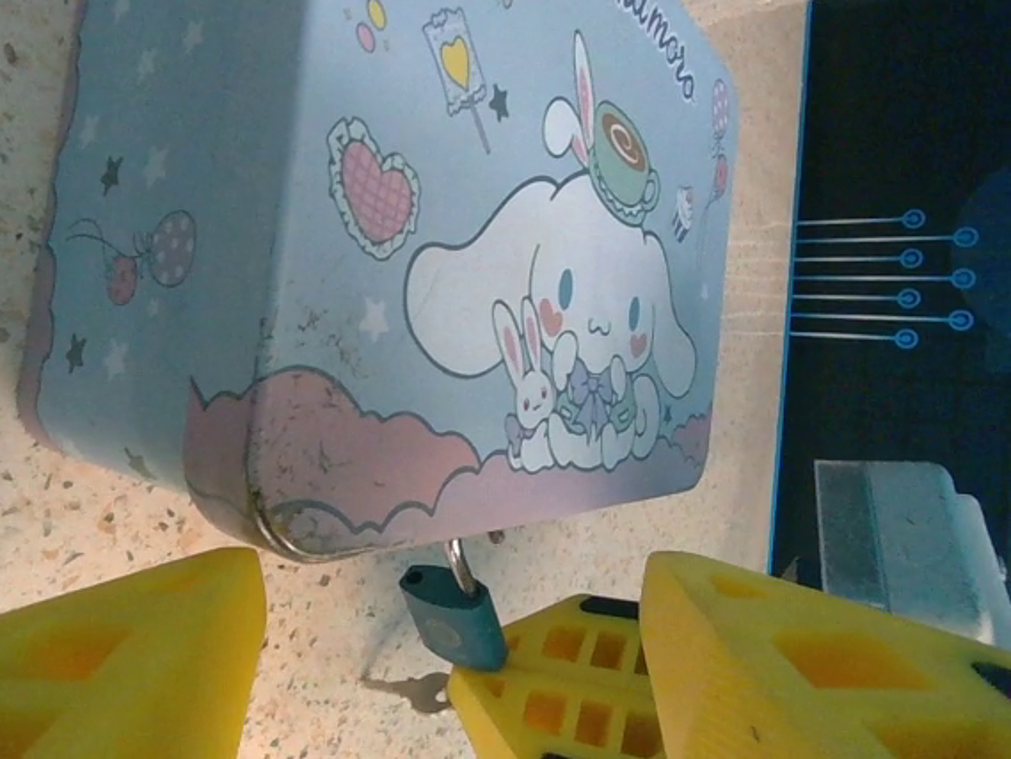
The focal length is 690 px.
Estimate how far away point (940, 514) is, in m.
0.12
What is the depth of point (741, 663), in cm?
6.3
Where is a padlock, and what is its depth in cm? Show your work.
Pixel: (448, 599)
Endpoints: (430, 565), (481, 668)
Size in the image = √((481 - 430)² + (668 - 565)²) = 115 px
Actual size ≈ 3.0 cm
Distance = focal length · actual size / size in the image = 690 · 3.0 / 115 = 18.0 cm
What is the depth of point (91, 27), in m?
0.12
